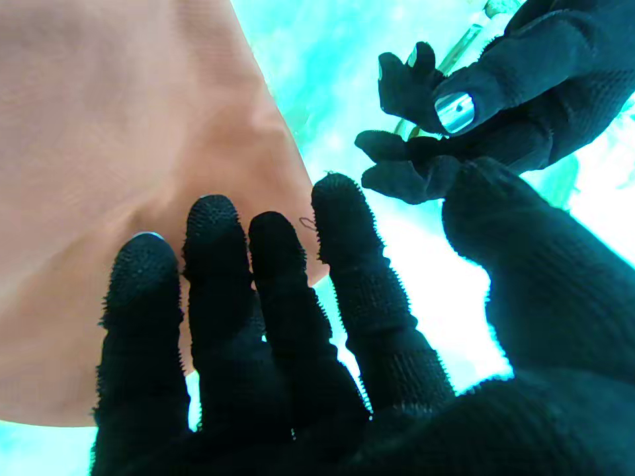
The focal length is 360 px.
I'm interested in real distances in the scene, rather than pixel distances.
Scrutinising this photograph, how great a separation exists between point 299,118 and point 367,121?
0.500 ft

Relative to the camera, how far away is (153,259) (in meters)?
0.096

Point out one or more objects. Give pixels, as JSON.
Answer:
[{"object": "cloth", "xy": [59, 165]}]

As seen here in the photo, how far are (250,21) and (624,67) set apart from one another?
0.169 m

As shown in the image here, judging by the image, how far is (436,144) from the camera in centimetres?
20.0

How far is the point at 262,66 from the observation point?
0.204 metres

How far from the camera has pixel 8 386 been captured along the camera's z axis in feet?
0.503

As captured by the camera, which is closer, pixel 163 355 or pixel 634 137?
pixel 163 355

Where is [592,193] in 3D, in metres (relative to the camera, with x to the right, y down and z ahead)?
(0.553, -0.090, 0.718)

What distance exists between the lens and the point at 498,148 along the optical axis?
6.98 inches

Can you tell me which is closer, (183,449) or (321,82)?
(183,449)

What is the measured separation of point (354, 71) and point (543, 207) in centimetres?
27.5

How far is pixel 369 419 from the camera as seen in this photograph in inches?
3.53

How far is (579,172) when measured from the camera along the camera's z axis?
2.421 ft

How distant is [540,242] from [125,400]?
0.095 metres

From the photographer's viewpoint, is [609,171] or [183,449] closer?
[183,449]

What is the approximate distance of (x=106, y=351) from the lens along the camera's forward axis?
3.69 inches

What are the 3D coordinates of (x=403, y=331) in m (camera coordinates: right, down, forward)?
(0.024, 0.026, 0.100)
